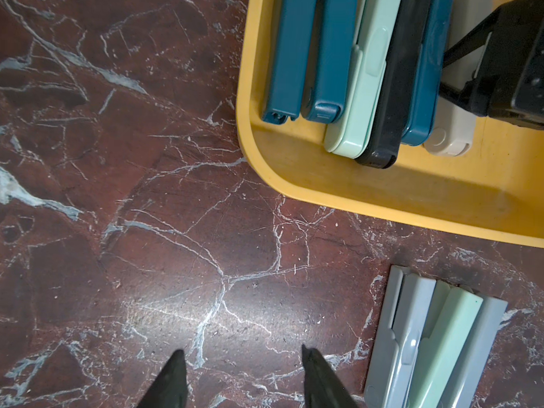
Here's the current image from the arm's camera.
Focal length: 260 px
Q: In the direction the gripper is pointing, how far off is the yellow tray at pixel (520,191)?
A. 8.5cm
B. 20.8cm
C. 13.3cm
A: B. 20.8cm
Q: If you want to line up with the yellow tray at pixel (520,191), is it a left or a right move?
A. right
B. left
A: A. right
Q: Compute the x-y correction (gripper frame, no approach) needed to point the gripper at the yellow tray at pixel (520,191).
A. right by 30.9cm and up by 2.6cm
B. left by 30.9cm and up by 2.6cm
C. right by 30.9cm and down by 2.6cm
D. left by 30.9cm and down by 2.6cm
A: C. right by 30.9cm and down by 2.6cm
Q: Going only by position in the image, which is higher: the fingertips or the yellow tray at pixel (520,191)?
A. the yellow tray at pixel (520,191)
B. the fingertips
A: A. the yellow tray at pixel (520,191)
